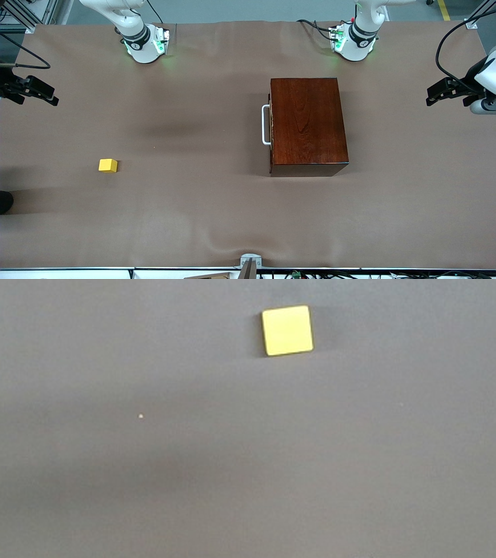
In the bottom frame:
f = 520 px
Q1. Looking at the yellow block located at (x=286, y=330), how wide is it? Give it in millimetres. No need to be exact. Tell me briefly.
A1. Just about 56 mm.

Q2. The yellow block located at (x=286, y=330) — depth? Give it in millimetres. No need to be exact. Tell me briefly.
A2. Somewhere near 570 mm.

